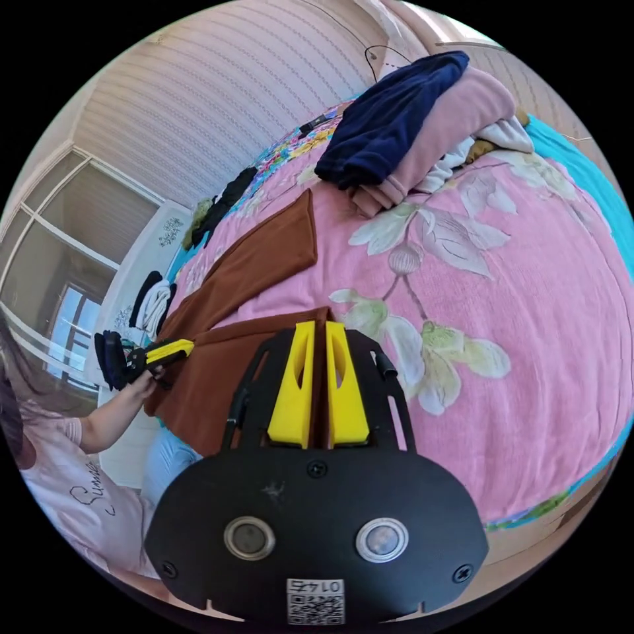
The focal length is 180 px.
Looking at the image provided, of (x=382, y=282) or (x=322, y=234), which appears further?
(x=322, y=234)

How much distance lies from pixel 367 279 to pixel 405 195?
0.442 ft

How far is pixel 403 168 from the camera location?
159 millimetres

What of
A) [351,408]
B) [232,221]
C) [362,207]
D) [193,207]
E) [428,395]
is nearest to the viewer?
[351,408]

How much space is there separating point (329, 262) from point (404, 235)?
100mm

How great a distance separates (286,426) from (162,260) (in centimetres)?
228.2

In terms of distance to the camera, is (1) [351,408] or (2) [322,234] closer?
(1) [351,408]

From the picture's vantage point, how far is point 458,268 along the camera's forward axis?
0.449 feet

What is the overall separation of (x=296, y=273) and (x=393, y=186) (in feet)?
0.59

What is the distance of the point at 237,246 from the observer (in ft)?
1.49

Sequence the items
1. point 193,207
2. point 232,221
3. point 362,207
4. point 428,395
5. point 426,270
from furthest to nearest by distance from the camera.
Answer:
1. point 193,207
2. point 232,221
3. point 362,207
4. point 426,270
5. point 428,395

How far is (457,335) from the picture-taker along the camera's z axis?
12.3 centimetres

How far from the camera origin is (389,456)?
46mm

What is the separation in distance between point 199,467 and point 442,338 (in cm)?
16.8

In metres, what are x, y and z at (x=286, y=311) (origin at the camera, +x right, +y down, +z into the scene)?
(-0.044, -0.017, 0.252)

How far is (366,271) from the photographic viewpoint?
0.650 ft

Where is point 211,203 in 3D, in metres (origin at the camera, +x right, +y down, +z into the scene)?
(-0.953, -1.071, 1.274)

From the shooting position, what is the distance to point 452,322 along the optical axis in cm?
12.8

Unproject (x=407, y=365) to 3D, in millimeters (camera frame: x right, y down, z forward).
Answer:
(74, 34, 141)

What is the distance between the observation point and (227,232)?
62.3cm

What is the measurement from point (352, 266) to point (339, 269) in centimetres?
1.7

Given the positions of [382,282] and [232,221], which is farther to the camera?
[232,221]

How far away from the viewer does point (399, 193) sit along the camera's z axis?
186 mm
